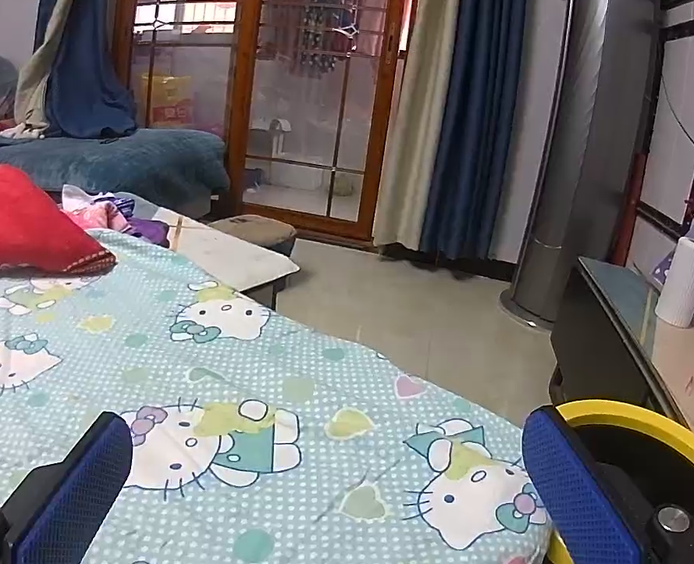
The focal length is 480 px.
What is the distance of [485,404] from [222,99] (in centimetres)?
205.9

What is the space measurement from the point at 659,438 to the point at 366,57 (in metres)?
2.249

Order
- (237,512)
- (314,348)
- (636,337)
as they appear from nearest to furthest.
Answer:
(237,512), (314,348), (636,337)

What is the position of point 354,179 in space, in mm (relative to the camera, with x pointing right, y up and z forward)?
(39, 534, 2465)

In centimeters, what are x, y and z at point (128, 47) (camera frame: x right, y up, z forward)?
(-125.2, 137.6, 235.2)

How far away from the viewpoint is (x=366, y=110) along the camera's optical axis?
7.654 feet

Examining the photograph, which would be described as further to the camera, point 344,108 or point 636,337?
point 344,108

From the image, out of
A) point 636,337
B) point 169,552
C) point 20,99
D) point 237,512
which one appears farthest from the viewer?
point 20,99

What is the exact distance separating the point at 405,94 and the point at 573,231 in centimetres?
89.5

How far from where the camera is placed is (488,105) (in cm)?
188.1

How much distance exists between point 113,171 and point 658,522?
1797mm

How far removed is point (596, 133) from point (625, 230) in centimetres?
43.7

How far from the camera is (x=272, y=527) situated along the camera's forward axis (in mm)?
233

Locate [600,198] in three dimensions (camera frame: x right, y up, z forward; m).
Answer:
(0.994, 0.328, 1.677)

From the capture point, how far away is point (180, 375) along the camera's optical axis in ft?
1.139

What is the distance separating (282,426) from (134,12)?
112.48 inches

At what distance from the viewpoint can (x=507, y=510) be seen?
0.846 ft

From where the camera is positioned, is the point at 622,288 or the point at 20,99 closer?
the point at 622,288

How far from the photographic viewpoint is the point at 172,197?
6.375ft

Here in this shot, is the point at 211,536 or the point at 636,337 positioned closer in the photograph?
the point at 211,536

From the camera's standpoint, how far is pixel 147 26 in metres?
2.353

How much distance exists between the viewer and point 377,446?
306 millimetres

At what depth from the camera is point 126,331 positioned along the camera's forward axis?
0.392 m
